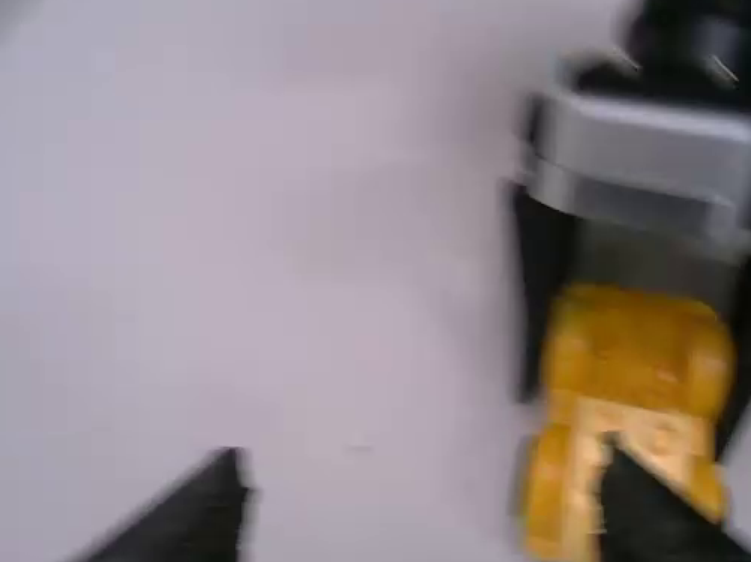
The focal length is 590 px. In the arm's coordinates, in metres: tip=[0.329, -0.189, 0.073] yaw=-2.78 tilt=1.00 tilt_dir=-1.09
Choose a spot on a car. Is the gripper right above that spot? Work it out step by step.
Car: pixel (628, 429)
Spot straight below the gripper: (483, 546)
Gap right in the picture ≈ 0.046 m
Gap up in the picture ≈ 0.026 m
Picture right, in the arm's axes = (cos(yaw), sin(yaw)) = (cos(-2.78), sin(-2.78)) = (-0.935, -0.354)
Picture up, in the arm's axes = (-sin(yaw), cos(yaw)) = (0.354, -0.935)
Move = gap right * picture right + gap up * picture up = 0.046 * (-0.935, -0.354) + 0.026 * (0.354, -0.935) = (-0.034, -0.041) m
Goal = tip + move = (0.329, -0.189) + (-0.034, -0.041) = (0.295, -0.230) m
Length of the move = sqrt((-0.034)^2 + (-0.041)^2) = 0.053 m
Lined up (within 0.02 m)? 0.053 >= 0.02, so no
